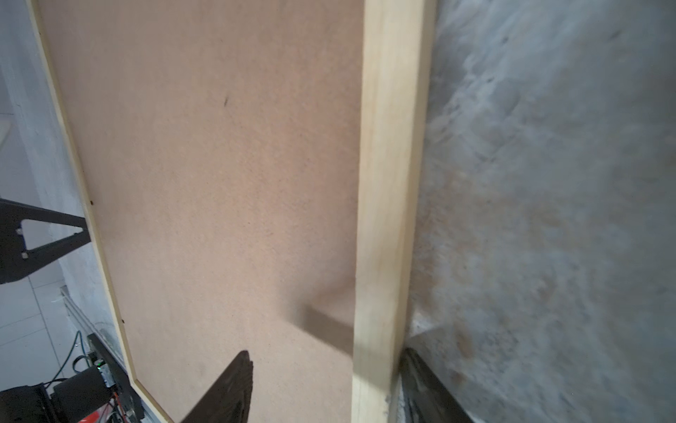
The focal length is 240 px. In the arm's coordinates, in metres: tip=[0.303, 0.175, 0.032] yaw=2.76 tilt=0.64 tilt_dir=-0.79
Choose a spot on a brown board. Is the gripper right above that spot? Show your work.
Brown board: at (210, 94)
Going straight down, the gripper lands at: (342, 341)
Error right in the image ≈ -0.068 m
Error up in the image ≈ 0.102 m
Image right, in the arm's axes = (cos(yaw), sin(yaw)) = (cos(2.76), sin(2.76)) = (-0.928, 0.372)
Image up, in the arm's axes = (-sin(yaw), cos(yaw)) = (-0.372, -0.928)
Move = error right × image right + error up × image up = -0.068 × (-0.928, 0.372) + 0.102 × (-0.372, -0.928) = (0.025, -0.120) m
New position = tip + move = (0.303, 0.175) + (0.025, -0.120) = (0.328, 0.055) m
Distance to move = √(0.025² + (-0.120)²) = 0.123 m
Lined up (within 0.02 m)? 0.123 ≥ 0.02, so no
